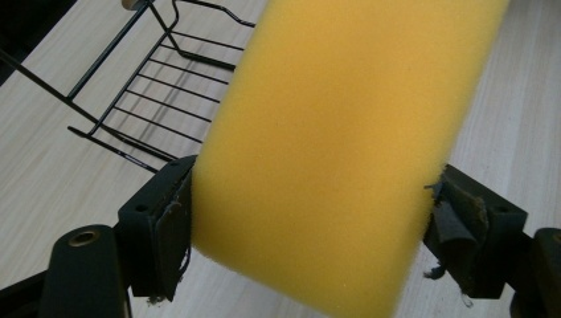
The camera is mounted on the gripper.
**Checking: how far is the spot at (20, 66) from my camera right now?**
Estimated at 7 in.

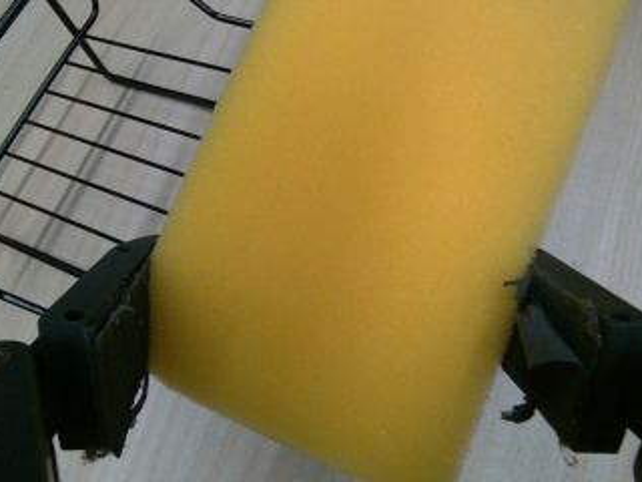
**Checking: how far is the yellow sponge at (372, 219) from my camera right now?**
Estimated at 3 in.

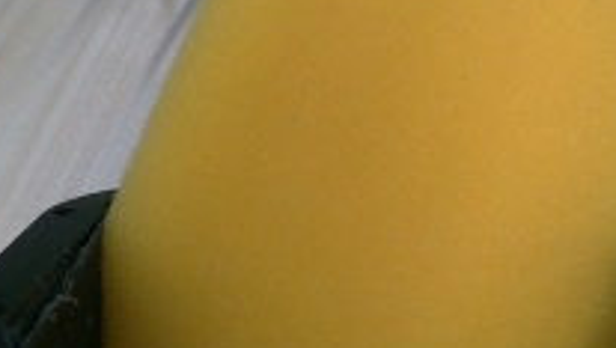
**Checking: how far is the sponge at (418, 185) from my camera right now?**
Estimated at 3 in.

